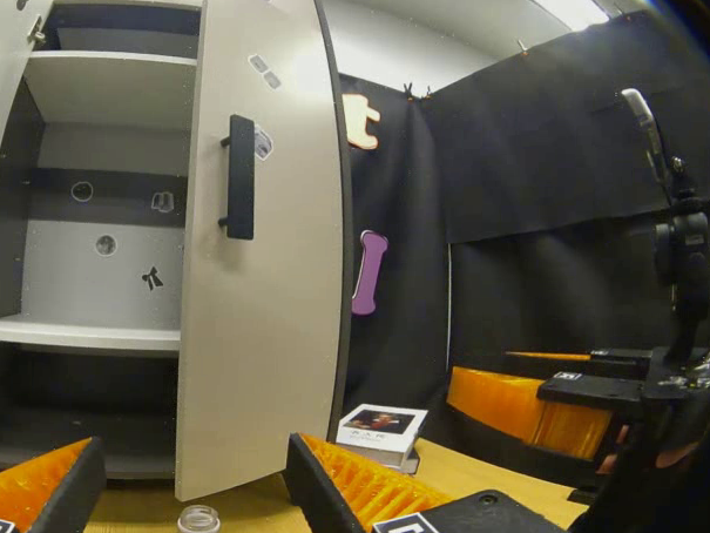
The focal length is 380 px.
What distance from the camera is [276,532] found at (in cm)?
43.1

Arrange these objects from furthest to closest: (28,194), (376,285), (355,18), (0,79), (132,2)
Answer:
(355,18) → (376,285) → (28,194) → (132,2) → (0,79)

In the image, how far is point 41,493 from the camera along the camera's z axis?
2.49 inches

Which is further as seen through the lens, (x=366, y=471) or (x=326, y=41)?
(x=326, y=41)

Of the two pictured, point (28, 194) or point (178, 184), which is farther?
point (178, 184)

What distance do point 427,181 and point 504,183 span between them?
0.883 feet

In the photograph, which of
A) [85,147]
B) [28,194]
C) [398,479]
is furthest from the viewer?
[85,147]

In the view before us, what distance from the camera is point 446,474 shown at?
2.146 feet

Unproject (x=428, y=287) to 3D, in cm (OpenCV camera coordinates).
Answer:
(23.9, 6.9, 119.1)

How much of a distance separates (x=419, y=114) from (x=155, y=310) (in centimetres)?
112.9

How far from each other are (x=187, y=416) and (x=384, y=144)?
43.58 inches

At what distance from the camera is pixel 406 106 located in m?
1.26

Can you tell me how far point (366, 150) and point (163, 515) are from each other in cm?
117.0

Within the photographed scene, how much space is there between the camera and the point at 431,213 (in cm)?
121.1

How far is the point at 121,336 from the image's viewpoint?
0.38 metres

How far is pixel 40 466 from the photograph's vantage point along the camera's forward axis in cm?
7.6

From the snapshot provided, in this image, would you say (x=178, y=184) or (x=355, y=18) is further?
(x=355, y=18)

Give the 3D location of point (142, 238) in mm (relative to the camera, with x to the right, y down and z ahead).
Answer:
(-381, -61, 611)

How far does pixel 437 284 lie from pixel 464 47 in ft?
5.19

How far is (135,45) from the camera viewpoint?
1.677ft

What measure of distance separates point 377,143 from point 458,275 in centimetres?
53.2

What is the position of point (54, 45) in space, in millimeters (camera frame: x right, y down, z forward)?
(-463, -469, 400)

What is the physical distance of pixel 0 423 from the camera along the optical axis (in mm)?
311
